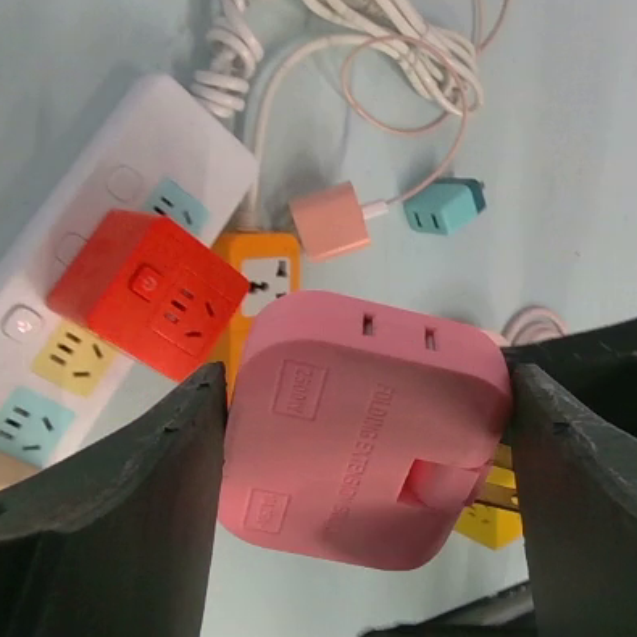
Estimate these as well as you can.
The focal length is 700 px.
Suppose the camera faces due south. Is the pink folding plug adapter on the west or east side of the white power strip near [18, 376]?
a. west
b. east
a
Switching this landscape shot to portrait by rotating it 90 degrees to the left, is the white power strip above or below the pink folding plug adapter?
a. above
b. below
b
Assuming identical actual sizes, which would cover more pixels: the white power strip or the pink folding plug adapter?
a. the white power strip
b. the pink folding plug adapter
b
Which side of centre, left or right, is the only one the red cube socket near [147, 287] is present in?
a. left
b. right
a
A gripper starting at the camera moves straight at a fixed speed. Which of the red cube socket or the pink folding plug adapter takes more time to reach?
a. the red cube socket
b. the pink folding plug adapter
a
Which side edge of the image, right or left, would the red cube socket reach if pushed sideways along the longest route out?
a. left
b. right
b
